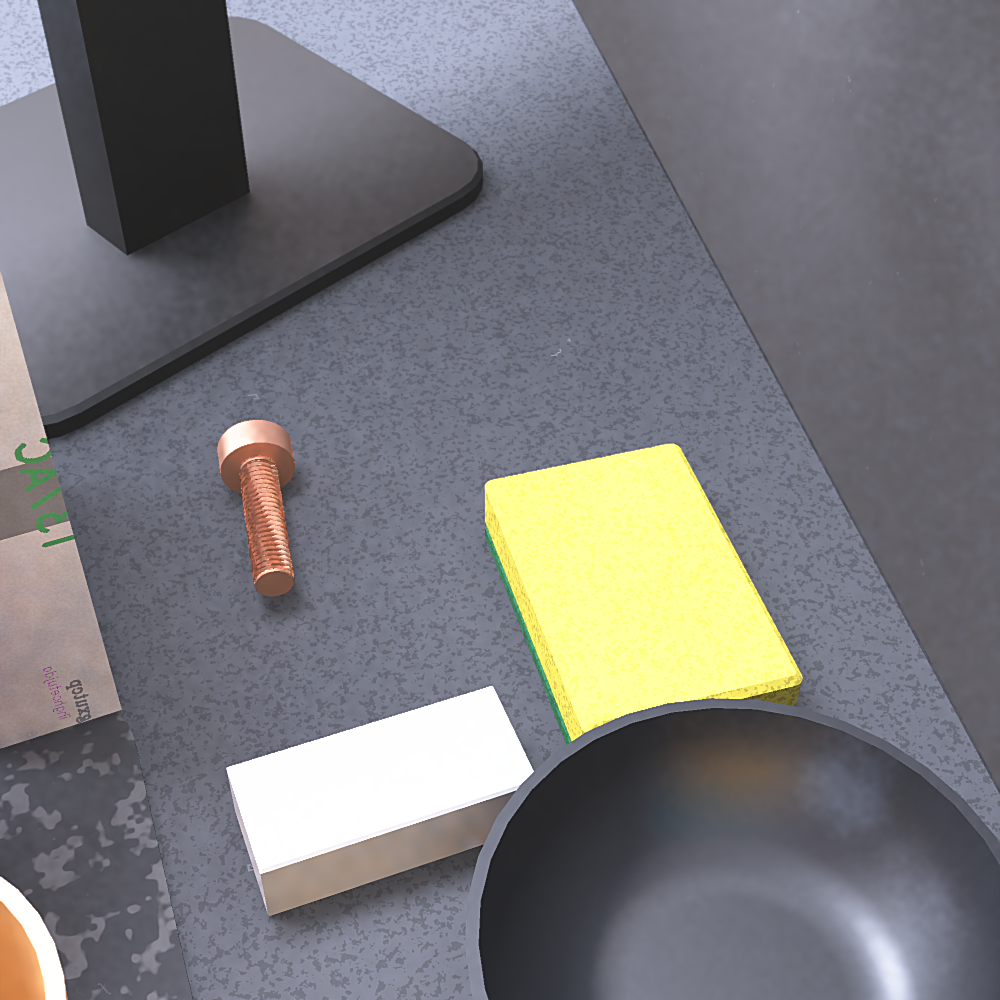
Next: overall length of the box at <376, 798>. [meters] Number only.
0.072
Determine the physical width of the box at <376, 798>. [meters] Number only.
0.037
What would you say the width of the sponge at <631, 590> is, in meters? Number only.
0.064
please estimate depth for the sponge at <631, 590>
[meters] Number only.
0.430
